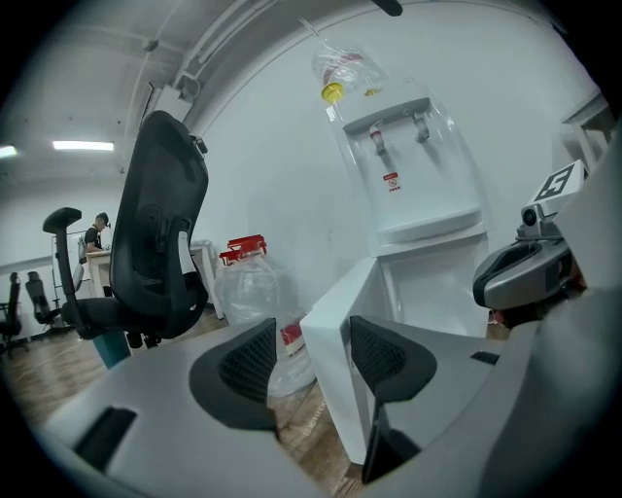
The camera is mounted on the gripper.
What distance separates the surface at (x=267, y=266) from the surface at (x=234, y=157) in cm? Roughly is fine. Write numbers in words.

one hundred twelve centimetres

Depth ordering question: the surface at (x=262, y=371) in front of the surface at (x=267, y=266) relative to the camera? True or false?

true

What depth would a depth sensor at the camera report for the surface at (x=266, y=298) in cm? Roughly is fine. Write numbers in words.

thirty-six centimetres

